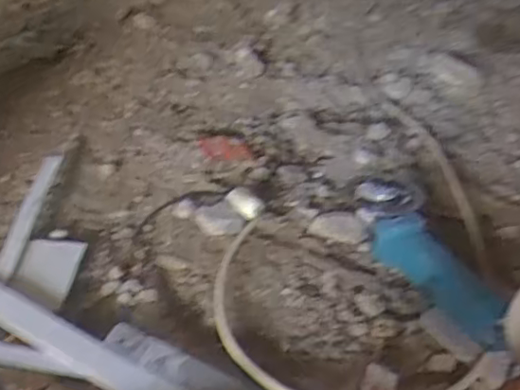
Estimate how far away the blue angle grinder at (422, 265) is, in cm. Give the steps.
Endpoints: (357, 186), (504, 349)
Actual size ≈ 28.4 cm
Size in the image = √((504 − 357)² + (349 − 186)²) = 219 px
Focal length ≈ 590 px
Distance = focal length × actual size ÷ size in the image = 590 × 28.4 ÷ 219 = 76.5 cm
